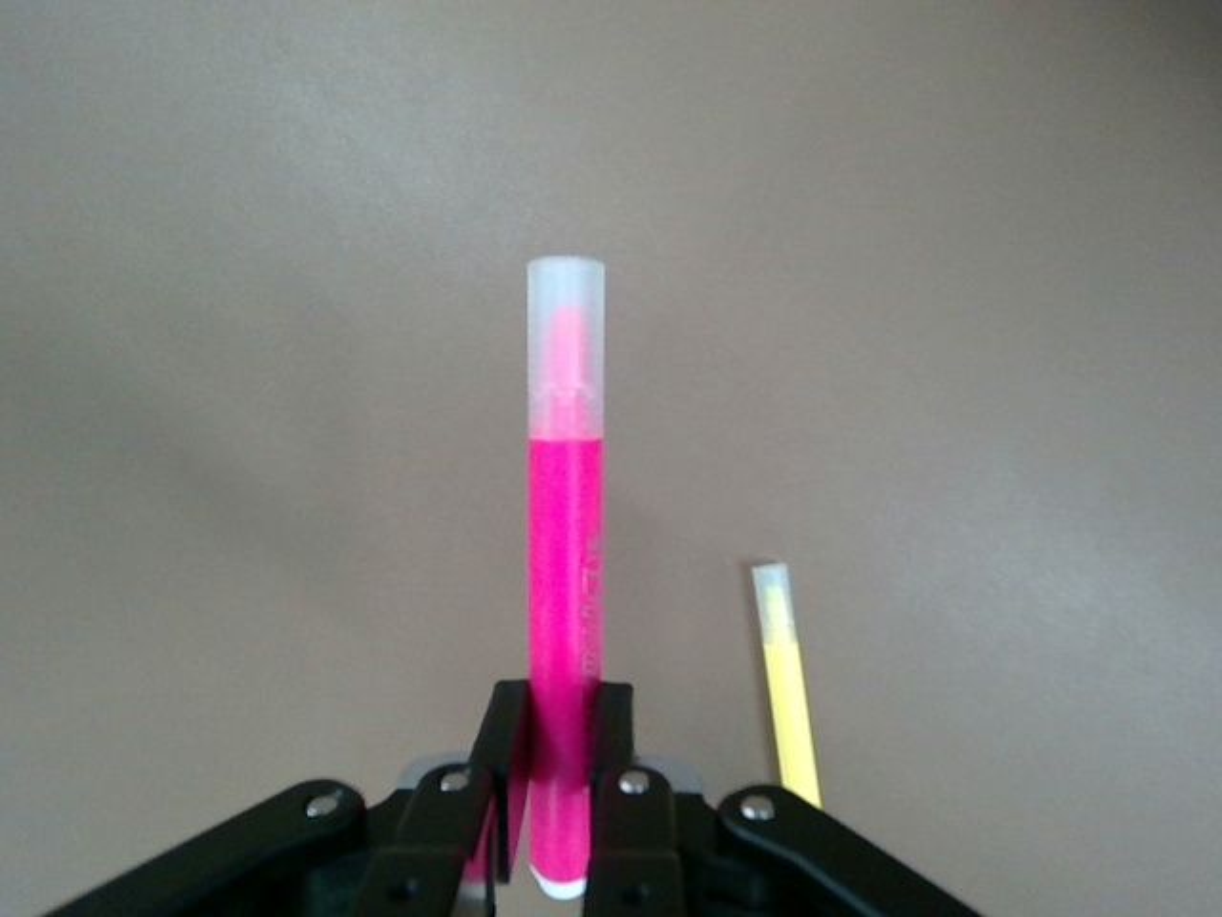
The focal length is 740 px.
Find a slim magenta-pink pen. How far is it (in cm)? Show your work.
Position in the image: (562, 285)
Endpoints: (527, 577), (600, 577)
Size in the image = 600 − 527 = 73 px
Actual size ≈ 1.4 cm
Depth = focal length × actual size ÷ size in the image = 740 × 1.4 ÷ 73 = 14.2 cm
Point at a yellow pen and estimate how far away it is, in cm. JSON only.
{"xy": [783, 658], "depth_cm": 33.2}
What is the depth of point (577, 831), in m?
0.145
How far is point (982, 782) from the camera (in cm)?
34.7
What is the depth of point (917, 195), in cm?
33.6
